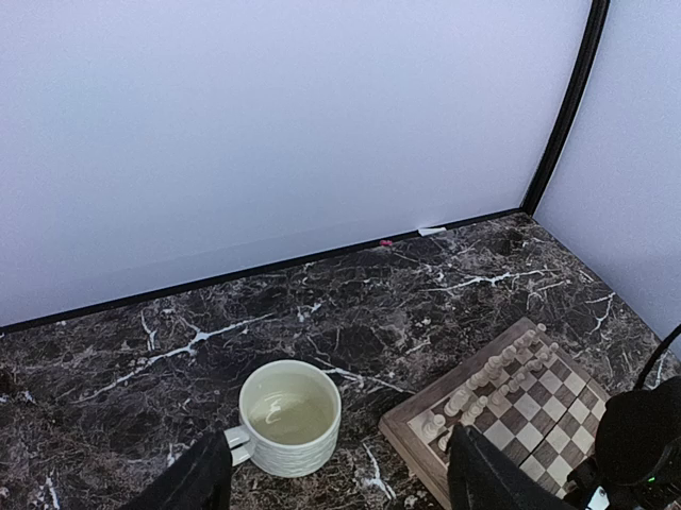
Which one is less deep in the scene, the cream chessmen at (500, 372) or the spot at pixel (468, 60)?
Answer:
cream chessmen at (500, 372)
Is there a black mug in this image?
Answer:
No.
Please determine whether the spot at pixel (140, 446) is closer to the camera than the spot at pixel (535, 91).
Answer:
Yes.
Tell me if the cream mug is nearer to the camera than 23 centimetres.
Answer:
No.
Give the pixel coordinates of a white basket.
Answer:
Not found.
